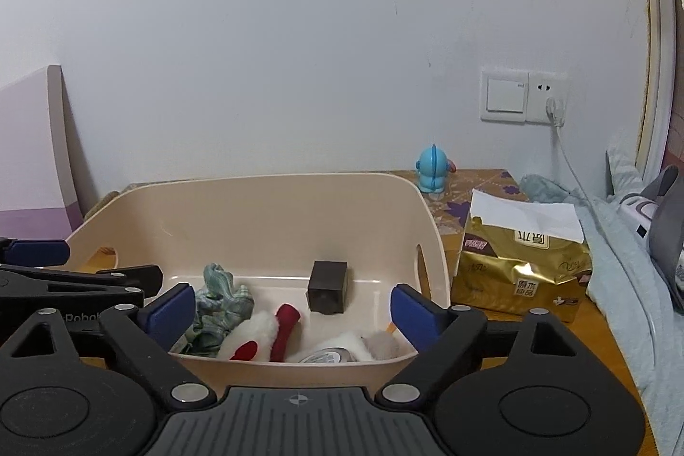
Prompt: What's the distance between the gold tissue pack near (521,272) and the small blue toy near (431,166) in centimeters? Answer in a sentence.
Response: The direct distance between the gold tissue pack and the small blue toy works out to 25.6 centimetres.

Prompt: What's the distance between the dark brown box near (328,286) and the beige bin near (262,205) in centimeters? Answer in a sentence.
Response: The direct distance between the dark brown box and the beige bin works out to 10.0 centimetres.

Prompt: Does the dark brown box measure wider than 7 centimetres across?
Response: No

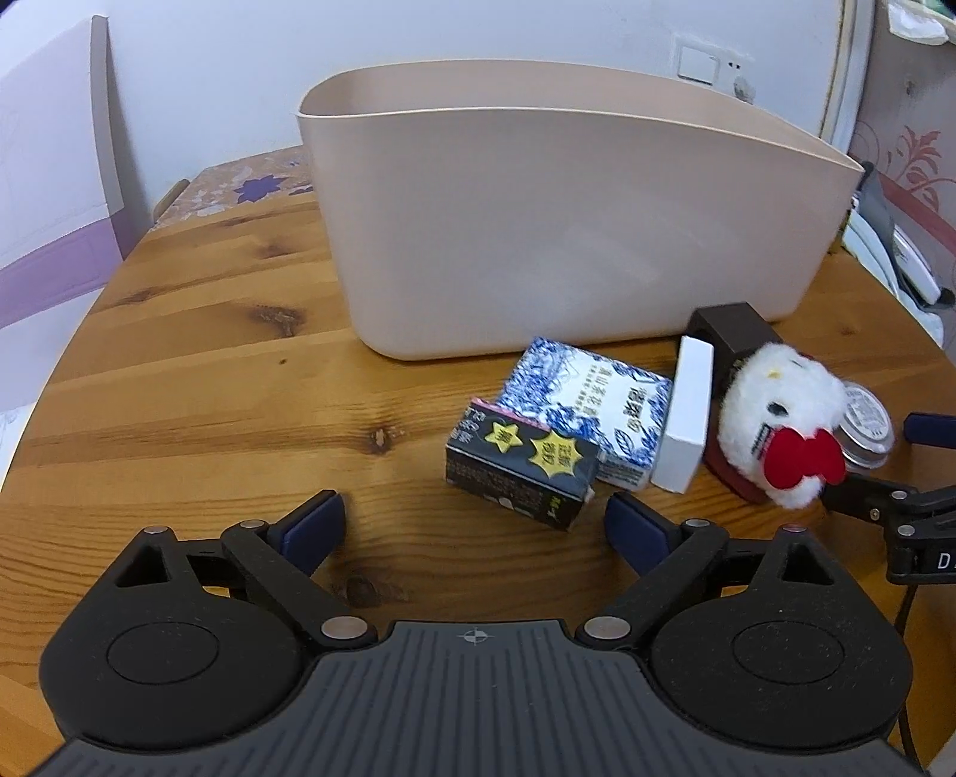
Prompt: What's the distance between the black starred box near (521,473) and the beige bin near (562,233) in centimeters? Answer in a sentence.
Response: The direct distance between the black starred box and the beige bin works out to 8.8 centimetres.

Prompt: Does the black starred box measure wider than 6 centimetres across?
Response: No

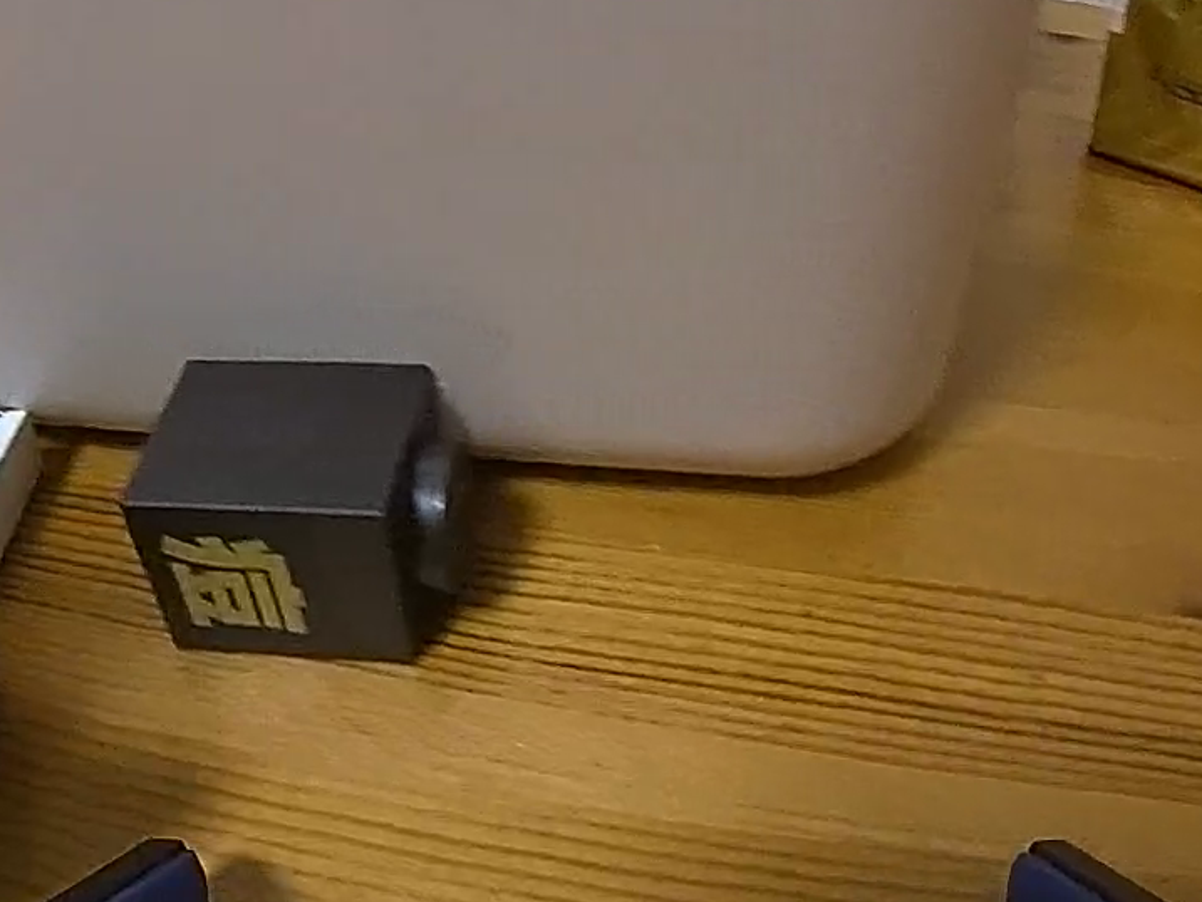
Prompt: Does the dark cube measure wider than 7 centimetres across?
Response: No

